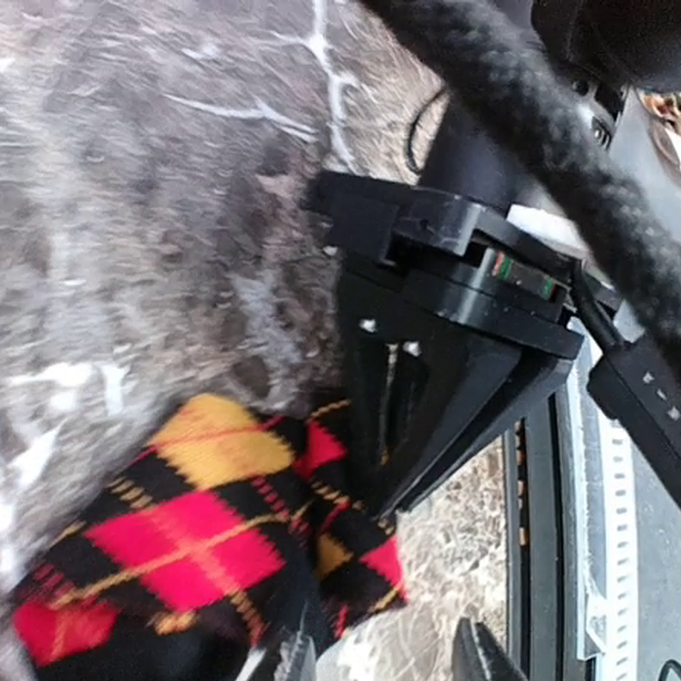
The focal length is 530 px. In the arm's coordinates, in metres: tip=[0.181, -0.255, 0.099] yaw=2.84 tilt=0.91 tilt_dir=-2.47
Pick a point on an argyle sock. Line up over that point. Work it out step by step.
Argyle sock: at (230, 539)
Spot straight below the gripper: (255, 604)
Gap right in the image ≈ -0.007 m
Gap up in the image ≈ 0.020 m
Image right, in the arm's axes = (cos(yaw), sin(yaw)) = (cos(2.84), sin(2.84)) = (-0.955, 0.297)
Image up, in the arm's axes = (-sin(yaw), cos(yaw)) = (-0.297, -0.955)
Move = gap right × image right + gap up × image up = -0.007 × (-0.955, 0.297) + 0.020 × (-0.297, -0.955) = (0.001, -0.021) m
Target = tip + move = (0.181, -0.255) + (0.001, -0.021) = (0.182, -0.276) m
Distance to move = √(0.001² + (-0.021)²) = 0.021 m
Already lined up (within 0.02 m)? 0.021 ≥ 0.02, so no
